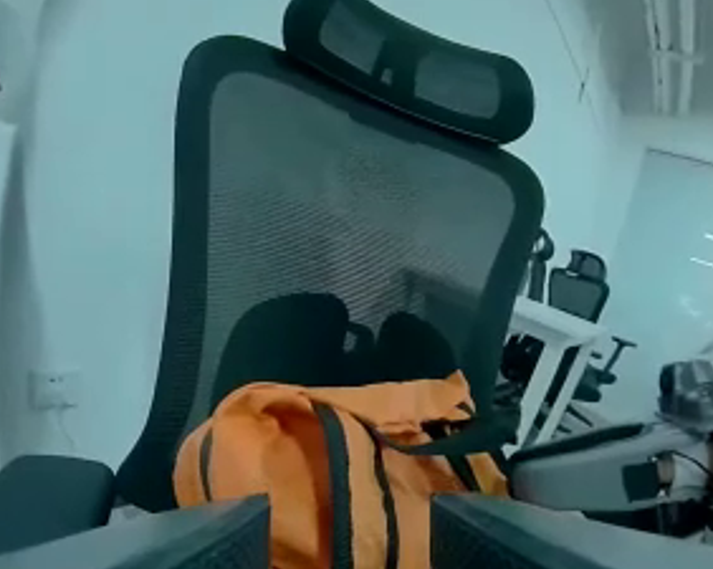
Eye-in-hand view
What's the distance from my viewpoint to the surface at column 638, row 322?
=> Around 288 centimetres
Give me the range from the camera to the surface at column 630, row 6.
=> Around 246 centimetres
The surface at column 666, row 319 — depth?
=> Around 274 centimetres
